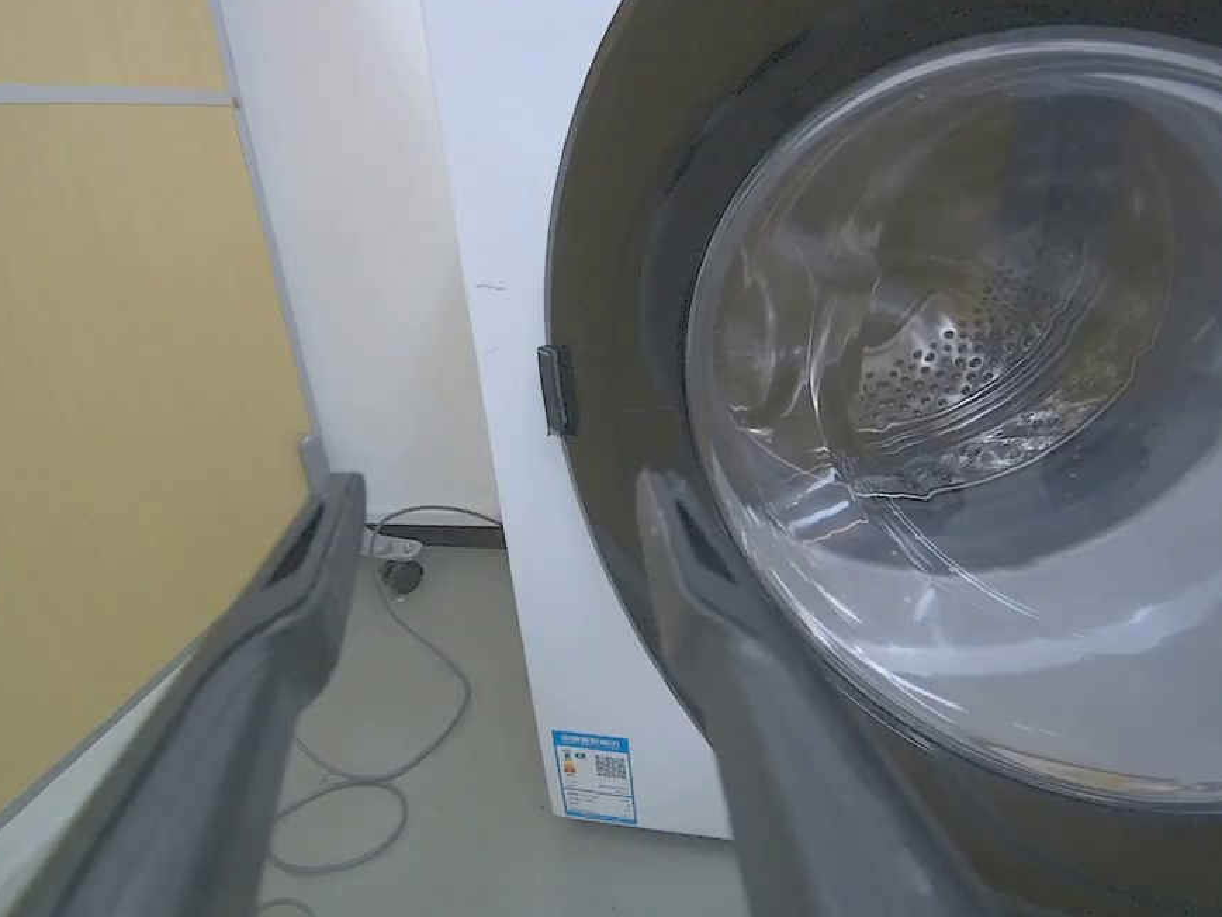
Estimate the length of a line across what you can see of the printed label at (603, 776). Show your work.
Physical size ≈ 7.0 cm
Edge pixels: (559, 781), (632, 774)
Size in pixels = √((632 - 559)² + (781 - 774)²) = 73 px
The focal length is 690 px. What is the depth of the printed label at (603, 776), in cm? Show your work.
Depth = focal length · physical size / size in pixels = 690 · 7.0 / 73 = 66.2 cm
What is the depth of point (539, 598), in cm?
56.2
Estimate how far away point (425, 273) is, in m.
1.056
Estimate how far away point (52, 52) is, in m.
0.725
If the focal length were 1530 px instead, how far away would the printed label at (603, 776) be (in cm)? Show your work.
Depth = focal length · physical size / size in pixels = 1530 · 7.0 / 73 = 146.7 cm
